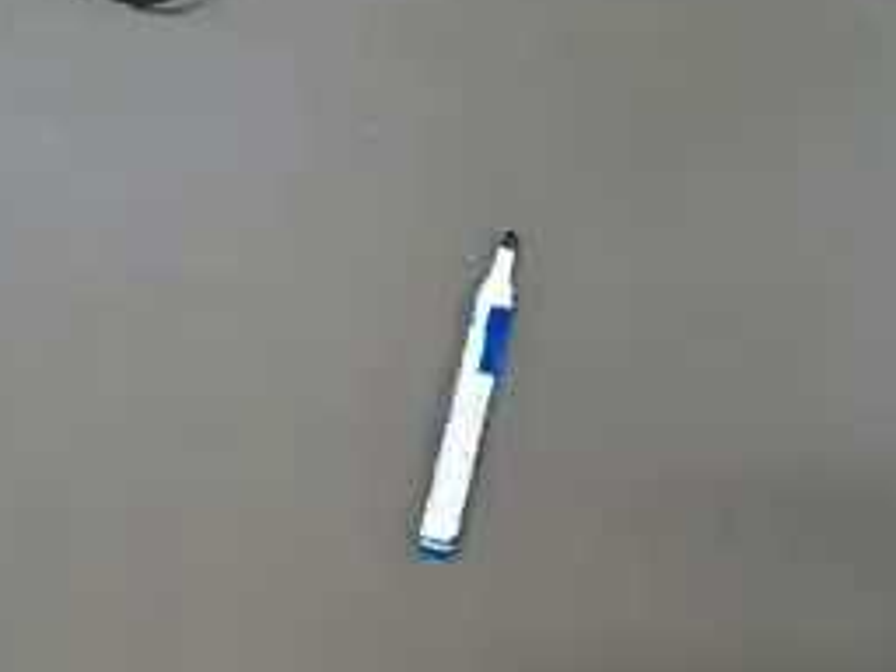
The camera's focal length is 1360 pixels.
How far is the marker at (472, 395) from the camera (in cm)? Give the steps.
Real size ≈ 13.8 cm
Opposite edges: (434, 558), (512, 232)
Size in the image = √((512 − 434)² + (558 − 232)²) = 335 px
Depth = focal length × real size / size in the image = 1360 × 13.8 / 335 = 56.0 cm
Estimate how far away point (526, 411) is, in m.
0.567
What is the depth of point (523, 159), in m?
0.552
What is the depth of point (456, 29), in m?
0.546
